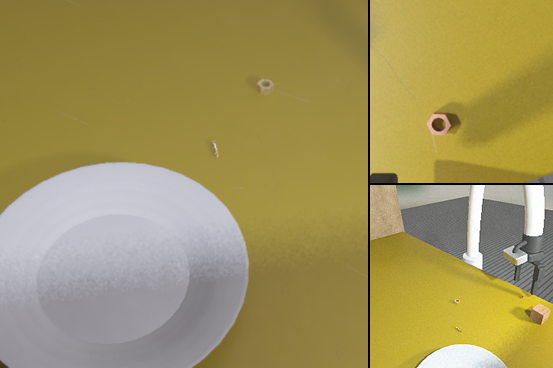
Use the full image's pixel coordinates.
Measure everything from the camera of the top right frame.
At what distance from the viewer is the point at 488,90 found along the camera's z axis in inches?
5.47

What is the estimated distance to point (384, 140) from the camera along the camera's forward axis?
0.480 feet

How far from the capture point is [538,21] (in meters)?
0.13

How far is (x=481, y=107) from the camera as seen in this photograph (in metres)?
0.14

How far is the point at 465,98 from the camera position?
0.14 m

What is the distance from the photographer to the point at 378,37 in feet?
0.46
